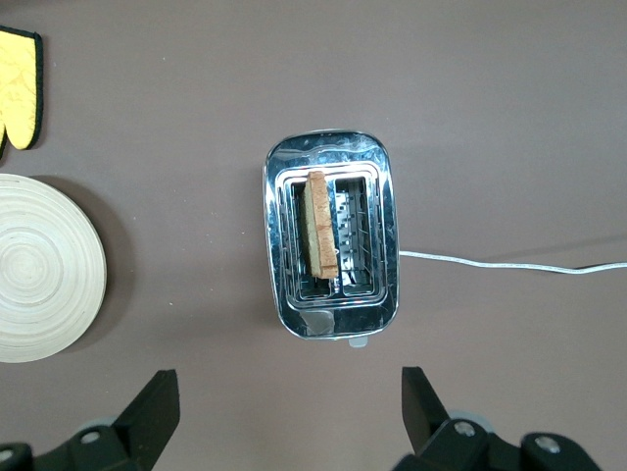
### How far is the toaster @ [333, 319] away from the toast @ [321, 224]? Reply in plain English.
approx 0.148 m

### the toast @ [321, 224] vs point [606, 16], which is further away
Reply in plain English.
Looks like point [606, 16].

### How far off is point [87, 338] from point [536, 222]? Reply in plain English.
It comes to 0.784 m.

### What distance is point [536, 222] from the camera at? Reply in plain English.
The depth is 0.623 m.

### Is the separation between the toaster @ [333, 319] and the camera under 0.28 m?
nope

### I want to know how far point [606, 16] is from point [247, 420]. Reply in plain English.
I'd say 0.885 m.

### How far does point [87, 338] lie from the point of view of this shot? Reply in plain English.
That's 0.649 m.

